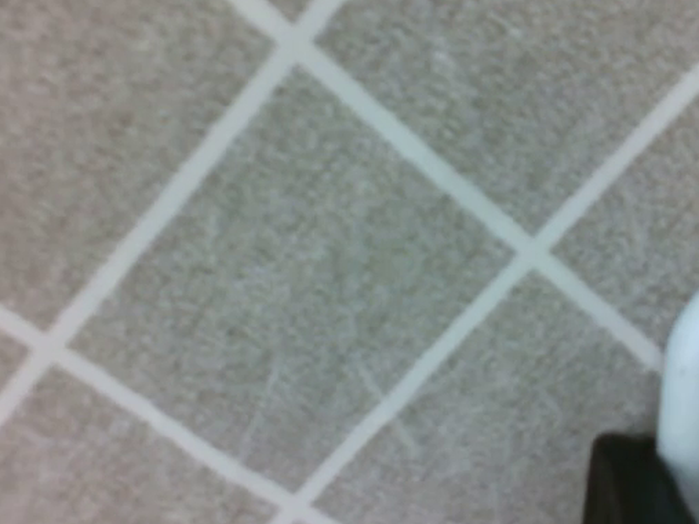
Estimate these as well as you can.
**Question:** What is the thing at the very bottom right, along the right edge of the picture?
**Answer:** a smooth, pale rounded object beside something black

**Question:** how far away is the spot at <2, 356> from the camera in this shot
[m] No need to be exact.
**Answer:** 0.10

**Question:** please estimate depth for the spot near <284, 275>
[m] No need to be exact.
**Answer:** 0.10

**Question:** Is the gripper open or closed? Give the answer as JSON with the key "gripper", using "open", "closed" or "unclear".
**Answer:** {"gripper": "unclear"}

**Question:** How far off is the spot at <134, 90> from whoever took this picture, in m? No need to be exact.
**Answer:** 0.09

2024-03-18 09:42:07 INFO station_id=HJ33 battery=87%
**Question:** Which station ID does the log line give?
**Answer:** The log line gives the station ID as HJ33.

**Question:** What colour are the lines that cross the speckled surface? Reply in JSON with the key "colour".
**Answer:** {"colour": "white"}

